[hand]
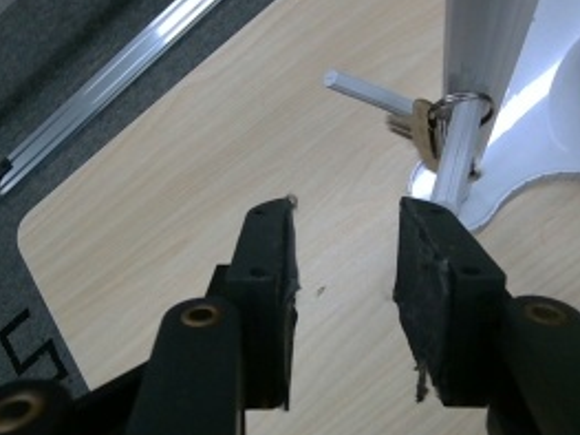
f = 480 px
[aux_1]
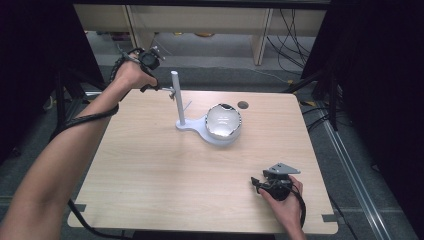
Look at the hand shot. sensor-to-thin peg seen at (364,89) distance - 182 millimeters
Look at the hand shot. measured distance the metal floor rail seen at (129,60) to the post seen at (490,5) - 1168 millimeters
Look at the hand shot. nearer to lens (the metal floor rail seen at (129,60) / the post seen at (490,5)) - the post
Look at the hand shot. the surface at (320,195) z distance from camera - 343 millimeters
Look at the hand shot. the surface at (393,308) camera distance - 317 millimeters
